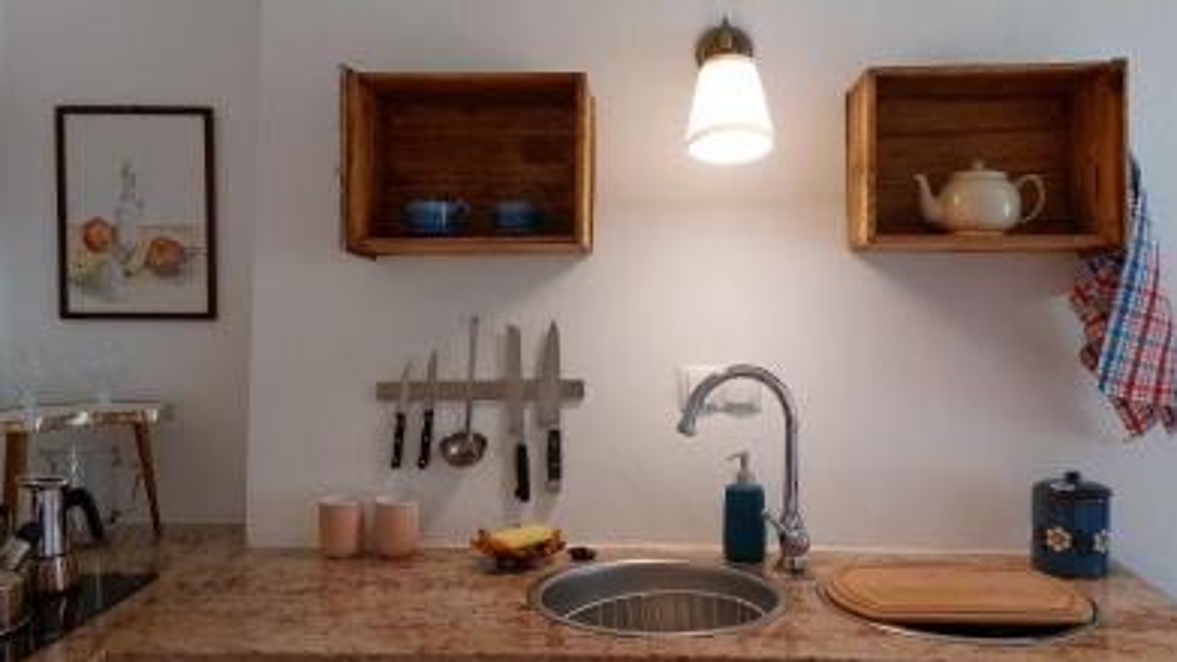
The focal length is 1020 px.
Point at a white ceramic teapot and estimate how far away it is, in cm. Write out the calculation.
Position in the image: (979, 200)
Edges: (919, 203), (1043, 197)
Size in the image = √((1043 − 919)² + (203 − 197)²) = 124 px
True size ≈ 21.5 cm
Depth = focal length × true size / size in the image = 1020 × 21.5 / 124 = 176.9 cm
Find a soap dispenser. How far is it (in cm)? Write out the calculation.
Position in the image: (745, 519)
Edges: (745, 452), (748, 564)
Size in the image = √((748 − 745)² + (564 − 452)²) = 112 px
True size ≈ 20.3 cm
Depth = focal length × true size / size in the image = 1020 × 20.3 / 112 = 184.9 cm
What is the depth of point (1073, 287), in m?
1.936
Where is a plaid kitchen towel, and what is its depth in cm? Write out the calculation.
Position in the image: (1130, 326)
Edges: (1130, 163), (1142, 434)
Size in the image = √((1142 − 1130)² + (434 − 163)²) = 271 px
True size ≈ 47.7 cm
Depth = focal length × true size / size in the image = 1020 × 47.7 / 271 = 179.5 cm
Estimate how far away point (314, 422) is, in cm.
202.5
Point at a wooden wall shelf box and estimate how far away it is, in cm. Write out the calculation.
Position in the image: (991, 133)
Edges: (850, 151), (1124, 145)
Size in the image = √((1124 − 850)² + (151 − 145)²) = 274 px
True size ≈ 52.0 cm
Depth = focal length × true size / size in the image = 1020 × 52.0 / 274 = 193.6 cm
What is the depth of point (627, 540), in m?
2.005
